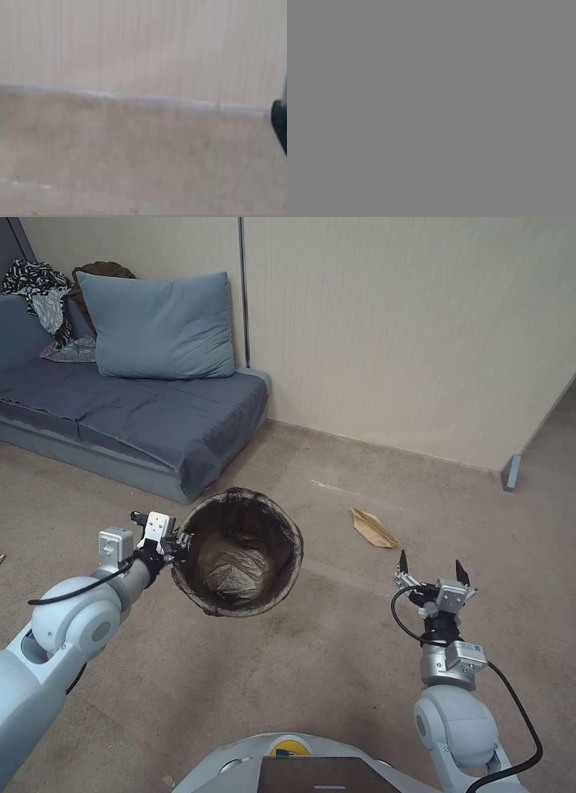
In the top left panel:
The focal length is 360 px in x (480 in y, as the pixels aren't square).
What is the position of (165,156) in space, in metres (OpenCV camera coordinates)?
(0.049, 0.089, 0.902)

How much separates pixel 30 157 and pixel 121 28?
407mm

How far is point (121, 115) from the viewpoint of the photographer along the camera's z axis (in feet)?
3.471

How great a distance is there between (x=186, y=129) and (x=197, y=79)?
152mm

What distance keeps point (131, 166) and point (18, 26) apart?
0.516 meters

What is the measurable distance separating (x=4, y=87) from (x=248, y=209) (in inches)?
30.80

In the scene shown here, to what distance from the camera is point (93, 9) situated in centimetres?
106.3

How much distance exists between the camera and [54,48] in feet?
3.636

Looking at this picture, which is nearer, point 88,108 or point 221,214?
point 221,214

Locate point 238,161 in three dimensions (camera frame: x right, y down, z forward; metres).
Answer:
(0.220, 0.095, 0.916)

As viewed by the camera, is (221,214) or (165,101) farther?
(165,101)

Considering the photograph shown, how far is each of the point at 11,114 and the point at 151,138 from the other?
39.6 cm

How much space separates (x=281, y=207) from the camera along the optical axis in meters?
0.788

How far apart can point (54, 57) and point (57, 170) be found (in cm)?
38.9

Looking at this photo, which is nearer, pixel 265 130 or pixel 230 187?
pixel 230 187

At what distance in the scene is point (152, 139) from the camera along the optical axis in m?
0.958

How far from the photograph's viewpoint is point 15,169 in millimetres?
797

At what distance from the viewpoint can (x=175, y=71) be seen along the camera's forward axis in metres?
1.118

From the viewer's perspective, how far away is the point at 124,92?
45.17 inches

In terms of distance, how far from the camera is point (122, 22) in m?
1.074

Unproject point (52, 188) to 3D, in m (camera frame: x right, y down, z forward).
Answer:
(-0.193, 0.130, 0.758)
